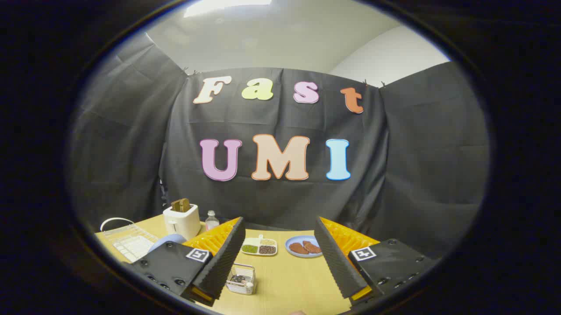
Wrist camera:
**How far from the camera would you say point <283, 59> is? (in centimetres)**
144 centimeters

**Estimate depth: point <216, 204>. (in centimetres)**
82 centimeters

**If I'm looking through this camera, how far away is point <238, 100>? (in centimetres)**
90 centimeters

